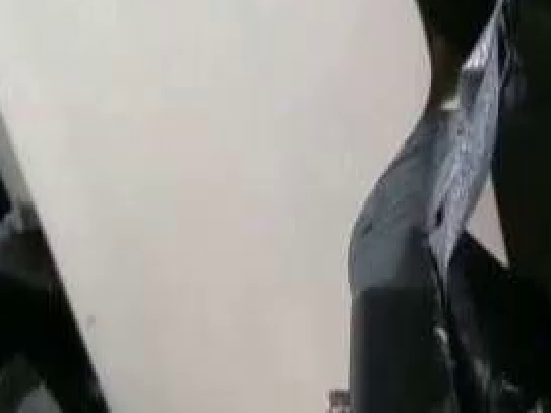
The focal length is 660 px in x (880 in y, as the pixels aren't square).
Distance from pixel (118, 344) to pixel (322, 175) (cm)? Number only.

38.6

Is pixel (118, 344) out past 53 centimeters from the camera? Yes or no?

yes

Depth reading at pixel (285, 49) (cm)? Number only.

50.7

How far is pixel (419, 397) located from pixel (393, 35) (cm)? Number only.

37.0

How distant is pixel (281, 302) from pixel (151, 159) (cm)? Number only.

16.7

At what distance from the camera does pixel (393, 35) appear (cm)? Number only.

44.2

Order pixel (419, 397) and pixel (281, 302) by distance to the camera: which is closest?

pixel (419, 397)

